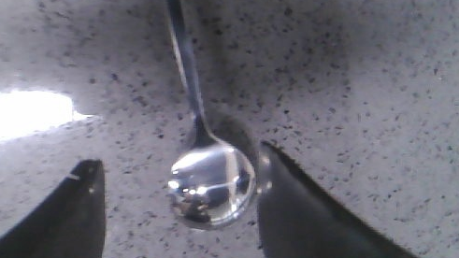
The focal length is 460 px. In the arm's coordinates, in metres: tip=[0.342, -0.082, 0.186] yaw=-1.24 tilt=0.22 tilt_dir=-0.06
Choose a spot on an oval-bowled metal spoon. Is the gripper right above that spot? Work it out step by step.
Oval-bowled metal spoon: at (212, 175)
Spot straight below the gripper: (169, 115)
Error right in the picture ≈ 0.017 m
Error up in the picture ≈ -0.026 m
Picture right, in the arm's axes = (cos(yaw), sin(yaw)) = (cos(-1.24), sin(-1.24)) = (0.325, -0.946)
Picture up, in the arm's axes = (-sin(yaw), cos(yaw)) = (0.946, 0.325)
Move = error right × picture right + error up × picture up = 0.017 × (0.325, -0.946) + (-0.026) × (0.946, 0.325) = (-0.019, -0.025) m
New position = tip + move = (0.342, -0.082) + (-0.019, -0.025) = (0.323, -0.107) m
Distance to move = √((-0.019)² + (-0.025)²) = 0.031 m
Lined up (within 0.02 m)? 0.031 ≥ 0.02, so no
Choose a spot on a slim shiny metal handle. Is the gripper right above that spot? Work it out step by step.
Slim shiny metal handle: at (181, 48)
Spot straight below the gripper: (169, 115)
Error right in the picture ≈ 0.005 m
Error up in the picture ≈ 0.028 m
Picture right, in the arm's axes = (cos(yaw), sin(yaw)) = (cos(-1.24), sin(-1.24)) = (0.325, -0.946)
Picture up, in the arm's axes = (-sin(yaw), cos(yaw)) = (0.946, 0.325)
Move = error right × picture right + error up × picture up = 0.005 × (0.325, -0.946) + 0.028 × (0.946, 0.325) = (0.028, 0.004) m
New position = tip + move = (0.342, -0.082) + (0.028, 0.004) = (0.370, -0.078) m
Distance to move = √(0.028² + 0.004²) = 0.028 m
Lined up (within 0.02 m)? 0.028 ≥ 0.02, so no
